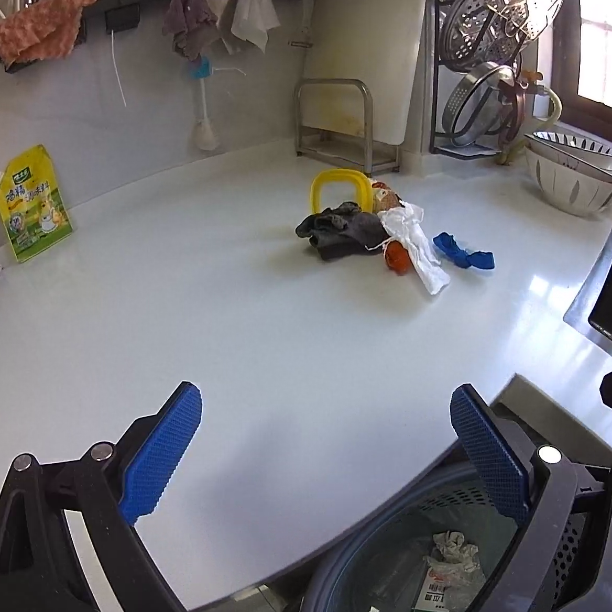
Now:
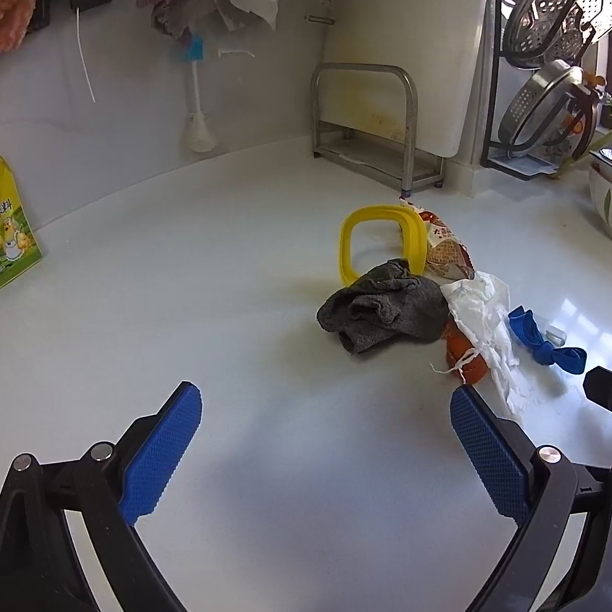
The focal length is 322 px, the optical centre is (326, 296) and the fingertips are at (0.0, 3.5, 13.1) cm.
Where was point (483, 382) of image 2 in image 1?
[409, 269]
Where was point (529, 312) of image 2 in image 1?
[452, 236]
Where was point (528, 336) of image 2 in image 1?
[448, 248]
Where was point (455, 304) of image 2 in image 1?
[384, 218]
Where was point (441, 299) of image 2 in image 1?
[378, 221]
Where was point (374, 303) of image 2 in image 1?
[330, 216]
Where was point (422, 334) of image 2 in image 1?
[365, 241]
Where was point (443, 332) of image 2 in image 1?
[383, 245]
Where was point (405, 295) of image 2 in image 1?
[352, 216]
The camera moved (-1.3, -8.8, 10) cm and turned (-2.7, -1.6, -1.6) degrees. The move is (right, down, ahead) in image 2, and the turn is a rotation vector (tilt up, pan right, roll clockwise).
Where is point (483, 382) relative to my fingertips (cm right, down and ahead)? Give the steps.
In image 1: (409, 269)
Lens distortion: large, but it mostly cancels out here
Without the rotation = (409, 269) rotated by (2.7, 1.6, 1.6) degrees = (420, 256)
Shift in y = 256 - 382 = -126 px
Pixels from centre = 256 - 296 = -40 px
Depth = (focal length * move down - pixels from centre * move ahead) / shift = (322 * (-8.8) - (-40) * 10) / (-126) = (-2833.6 - (-400)) / (-126) = -2433.6 / (-126) = 19.3 cm
Right of the camera: about 10.6 cm
Down from the camera: about 5.7 cm
From the fingertips = (right, down, depth) - fingertips = (10.6, 5.7, 19.3) - (0.0, 3.5, 13.1) = (10.6, 2.2, 6.2) cm
Is that point where the fingertips would close? no
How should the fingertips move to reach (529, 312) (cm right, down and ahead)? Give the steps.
In image 1: (452, 236)
Lens distortion: too large to triangulate
Depth by eye: about 20.5 cm
Right of the camera: about 15.1 cm
Down from the camera: about 1.1 cm
From the fingertips = (right, down, depth) - fingertips = (15.1, 1.1, 20.5) - (0.0, 3.5, 13.1) = (15.1, -2.4, 7.4) cm
Is that point where the fingertips would close? no
